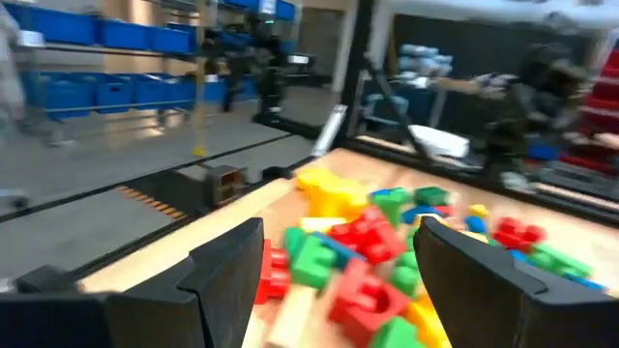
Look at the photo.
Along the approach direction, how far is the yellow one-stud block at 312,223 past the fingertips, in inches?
10.0 inches
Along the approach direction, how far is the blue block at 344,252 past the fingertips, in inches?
7.9 inches
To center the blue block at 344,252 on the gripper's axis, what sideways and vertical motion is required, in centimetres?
right by 2.6 centimetres, down by 14.8 centimetres
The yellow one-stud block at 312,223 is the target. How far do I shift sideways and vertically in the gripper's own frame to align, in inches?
left by 0.4 inches, down by 5.5 inches
